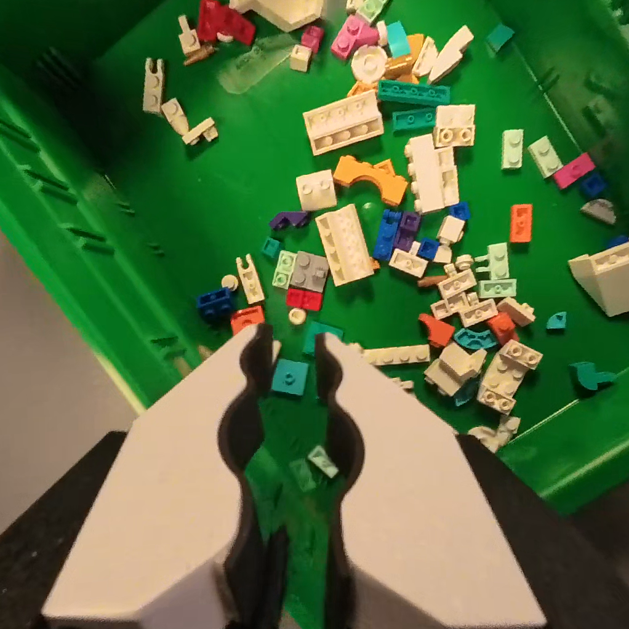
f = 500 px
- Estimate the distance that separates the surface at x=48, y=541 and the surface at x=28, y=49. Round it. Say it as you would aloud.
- Nine inches
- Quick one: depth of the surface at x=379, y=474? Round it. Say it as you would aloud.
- Three inches
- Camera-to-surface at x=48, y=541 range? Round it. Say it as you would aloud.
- Three inches
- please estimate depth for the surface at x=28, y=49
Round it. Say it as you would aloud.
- Nine inches
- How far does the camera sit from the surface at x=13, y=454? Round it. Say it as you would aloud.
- Ten inches
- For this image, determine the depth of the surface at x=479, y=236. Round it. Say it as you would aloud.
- Ten inches
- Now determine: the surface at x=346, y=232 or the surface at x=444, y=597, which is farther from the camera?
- The surface at x=346, y=232
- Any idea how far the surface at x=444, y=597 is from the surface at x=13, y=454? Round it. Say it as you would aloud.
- Ten inches
